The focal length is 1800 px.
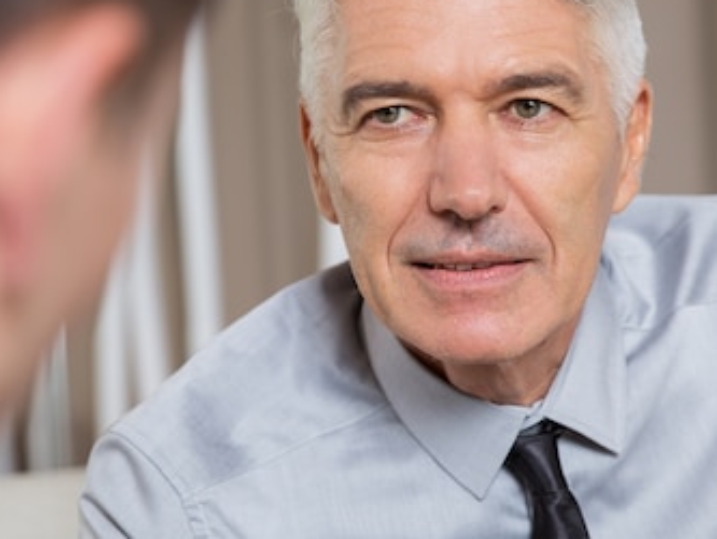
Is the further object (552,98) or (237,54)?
(237,54)

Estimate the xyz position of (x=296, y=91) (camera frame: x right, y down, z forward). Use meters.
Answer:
(-0.09, -0.24, 2.47)

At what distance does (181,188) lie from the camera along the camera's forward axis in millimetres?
2532

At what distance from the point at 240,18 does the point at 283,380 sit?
1024mm

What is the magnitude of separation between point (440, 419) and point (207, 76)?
3.55ft

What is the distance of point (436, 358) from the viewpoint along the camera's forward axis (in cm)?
155

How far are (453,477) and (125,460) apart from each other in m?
0.28

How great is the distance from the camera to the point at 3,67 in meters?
0.52

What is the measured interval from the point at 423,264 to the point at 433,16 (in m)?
0.20

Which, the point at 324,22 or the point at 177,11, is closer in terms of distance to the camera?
the point at 177,11

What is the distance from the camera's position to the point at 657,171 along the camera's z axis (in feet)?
7.61

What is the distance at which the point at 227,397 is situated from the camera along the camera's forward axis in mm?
1559

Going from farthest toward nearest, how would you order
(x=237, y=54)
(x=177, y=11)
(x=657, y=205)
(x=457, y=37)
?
(x=237, y=54)
(x=657, y=205)
(x=457, y=37)
(x=177, y=11)

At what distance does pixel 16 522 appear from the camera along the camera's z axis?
6.92 ft

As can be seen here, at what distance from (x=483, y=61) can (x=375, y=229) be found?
0.16m

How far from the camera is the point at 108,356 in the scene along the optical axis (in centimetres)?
257

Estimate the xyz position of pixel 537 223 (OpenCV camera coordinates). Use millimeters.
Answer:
(146, -38, 1475)

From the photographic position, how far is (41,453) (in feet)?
8.43

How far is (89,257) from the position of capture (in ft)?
1.89

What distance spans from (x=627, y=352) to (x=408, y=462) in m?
0.23

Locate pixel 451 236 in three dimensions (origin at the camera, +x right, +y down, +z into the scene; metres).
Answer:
(0.07, -0.03, 1.46)

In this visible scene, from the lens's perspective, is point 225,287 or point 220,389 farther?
point 225,287

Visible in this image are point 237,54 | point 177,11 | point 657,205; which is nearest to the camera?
point 177,11
